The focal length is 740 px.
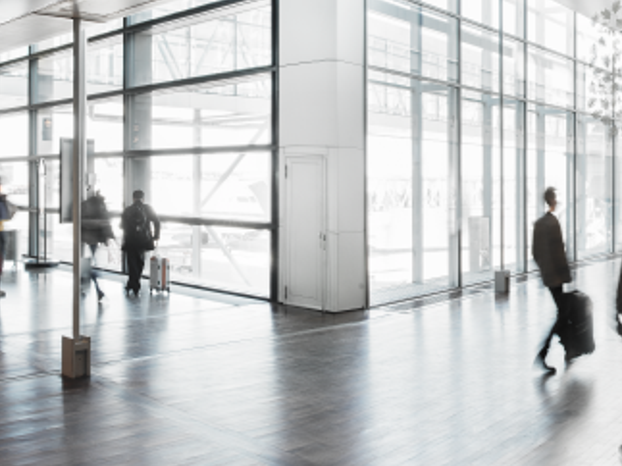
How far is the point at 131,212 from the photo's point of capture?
38.6 feet

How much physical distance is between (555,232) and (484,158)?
6.23 meters

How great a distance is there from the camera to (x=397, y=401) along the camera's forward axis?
597 cm

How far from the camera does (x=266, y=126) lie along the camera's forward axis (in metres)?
11.0

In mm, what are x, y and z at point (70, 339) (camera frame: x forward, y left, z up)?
(6912, 2037, -906)

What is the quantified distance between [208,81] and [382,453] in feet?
26.5

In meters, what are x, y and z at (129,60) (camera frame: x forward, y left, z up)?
(13.57, 3.14, 3.09)

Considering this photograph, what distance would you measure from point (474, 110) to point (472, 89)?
377 millimetres

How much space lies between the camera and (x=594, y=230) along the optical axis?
650 inches

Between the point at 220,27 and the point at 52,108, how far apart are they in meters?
6.40

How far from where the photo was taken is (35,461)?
16.4ft

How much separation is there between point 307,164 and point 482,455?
5.99m

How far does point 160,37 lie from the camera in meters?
13.0

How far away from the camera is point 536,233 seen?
6816mm

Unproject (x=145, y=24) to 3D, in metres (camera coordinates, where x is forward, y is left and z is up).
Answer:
(13.22, 2.82, 3.67)

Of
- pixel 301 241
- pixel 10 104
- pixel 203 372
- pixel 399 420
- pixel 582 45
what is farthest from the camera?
pixel 10 104

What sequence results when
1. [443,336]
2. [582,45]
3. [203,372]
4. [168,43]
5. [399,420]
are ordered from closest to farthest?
[399,420] → [203,372] → [443,336] → [168,43] → [582,45]

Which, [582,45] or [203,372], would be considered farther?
[582,45]

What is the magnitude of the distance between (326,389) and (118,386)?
1776mm

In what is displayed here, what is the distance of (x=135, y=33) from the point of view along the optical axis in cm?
1350

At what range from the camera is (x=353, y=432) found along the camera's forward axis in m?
5.29

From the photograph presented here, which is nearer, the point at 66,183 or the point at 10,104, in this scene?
the point at 66,183
